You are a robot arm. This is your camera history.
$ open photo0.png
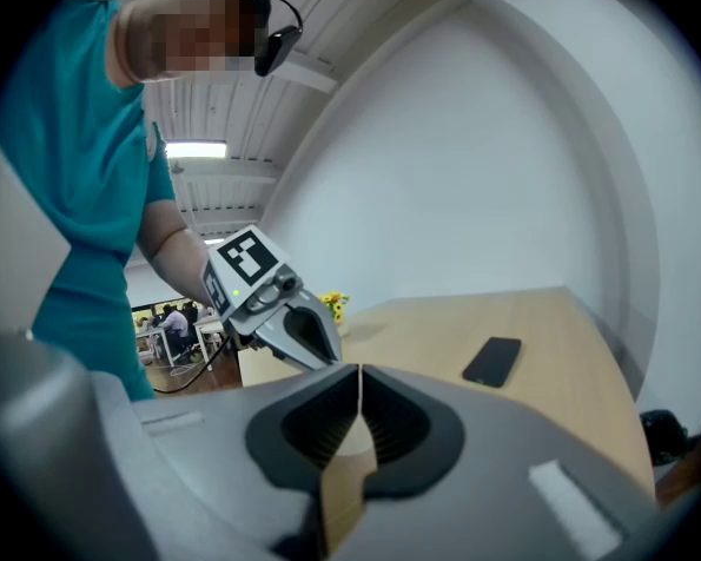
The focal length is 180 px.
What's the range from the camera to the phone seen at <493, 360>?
25 cm.

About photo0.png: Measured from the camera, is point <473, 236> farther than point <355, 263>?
No.

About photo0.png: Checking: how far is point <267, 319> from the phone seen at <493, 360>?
36 cm.

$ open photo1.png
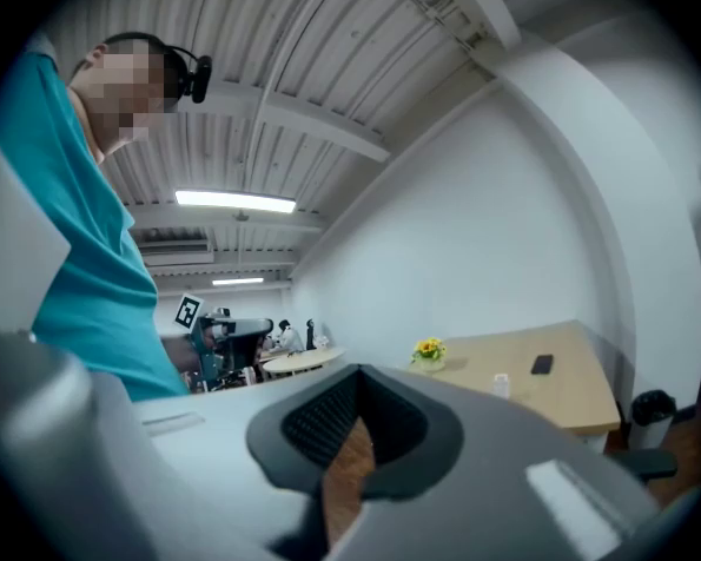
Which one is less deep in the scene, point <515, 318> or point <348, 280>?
Point <515, 318>.

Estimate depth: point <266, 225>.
240 cm.

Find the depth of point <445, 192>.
129 cm.

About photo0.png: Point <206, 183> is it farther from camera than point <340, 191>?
Yes.

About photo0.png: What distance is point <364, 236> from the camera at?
133 cm.

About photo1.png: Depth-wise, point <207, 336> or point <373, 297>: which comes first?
Point <207, 336>.

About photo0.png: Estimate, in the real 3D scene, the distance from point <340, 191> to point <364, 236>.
50 cm.

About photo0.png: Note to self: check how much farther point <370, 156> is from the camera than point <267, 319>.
94 cm.

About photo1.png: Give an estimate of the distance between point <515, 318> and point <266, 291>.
537 cm.

